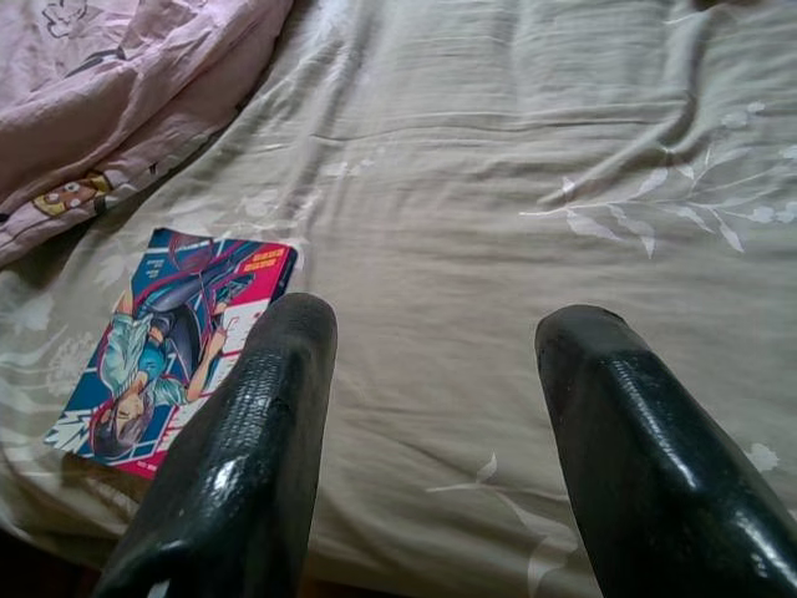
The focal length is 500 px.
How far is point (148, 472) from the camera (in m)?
0.372
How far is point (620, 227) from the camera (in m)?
0.376
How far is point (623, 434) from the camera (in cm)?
6.6
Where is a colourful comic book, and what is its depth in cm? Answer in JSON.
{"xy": [174, 338], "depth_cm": 42.0}
